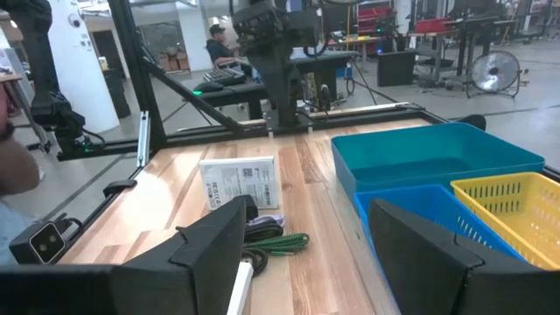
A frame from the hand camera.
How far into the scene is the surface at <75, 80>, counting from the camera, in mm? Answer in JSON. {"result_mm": 3413}
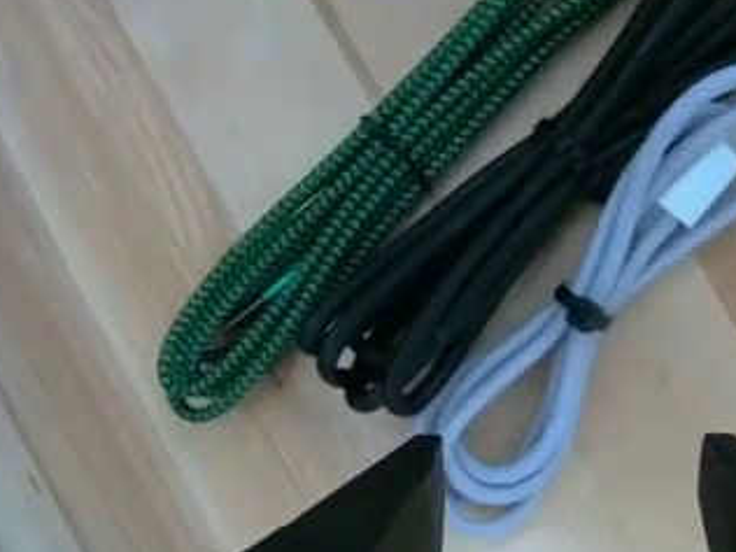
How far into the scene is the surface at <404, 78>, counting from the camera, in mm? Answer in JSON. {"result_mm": 182}
